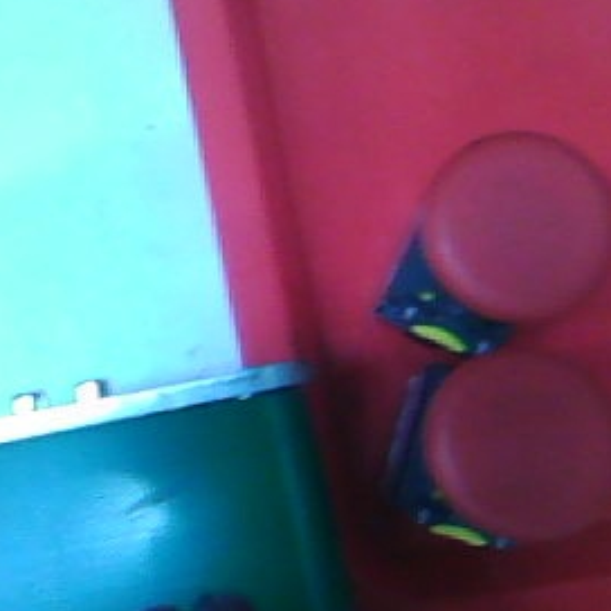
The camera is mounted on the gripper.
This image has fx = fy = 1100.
Quick check: width of the red button at <520, 219>? Answer: Approximately 1.5 inches.
